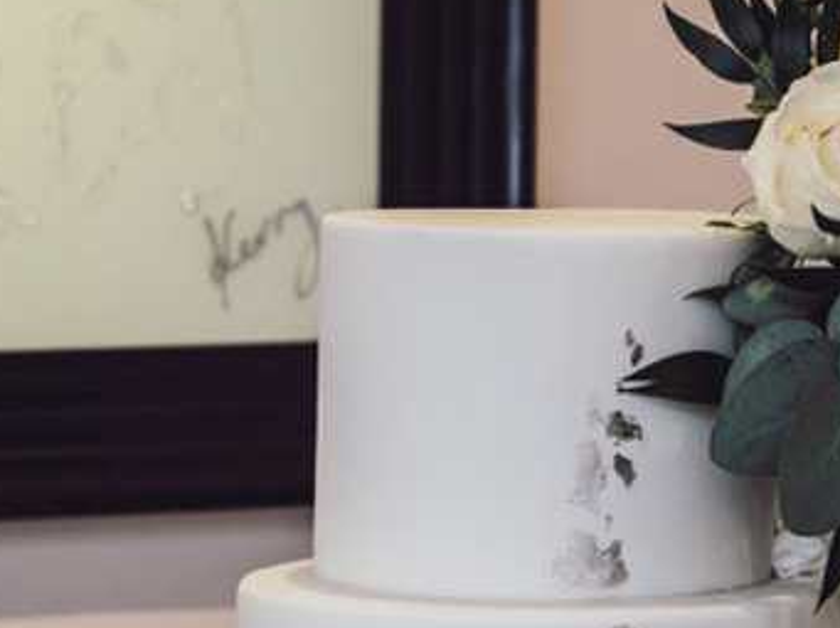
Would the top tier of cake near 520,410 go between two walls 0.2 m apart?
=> yep
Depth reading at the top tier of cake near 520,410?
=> 1.56 m
